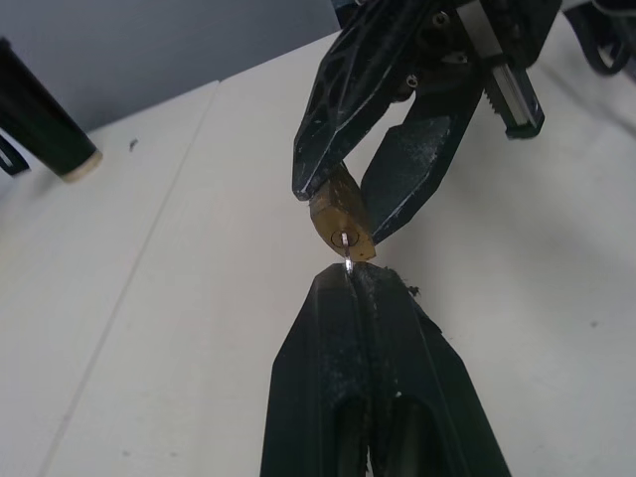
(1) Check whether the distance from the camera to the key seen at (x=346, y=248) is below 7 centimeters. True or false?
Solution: False.
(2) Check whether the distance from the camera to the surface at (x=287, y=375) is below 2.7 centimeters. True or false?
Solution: False.
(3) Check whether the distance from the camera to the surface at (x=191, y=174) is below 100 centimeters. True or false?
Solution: True.
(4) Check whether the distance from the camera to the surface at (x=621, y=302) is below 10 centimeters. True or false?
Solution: False.
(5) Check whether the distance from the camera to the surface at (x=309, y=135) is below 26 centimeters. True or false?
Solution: True.
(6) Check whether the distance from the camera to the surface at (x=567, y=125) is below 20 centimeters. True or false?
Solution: False.
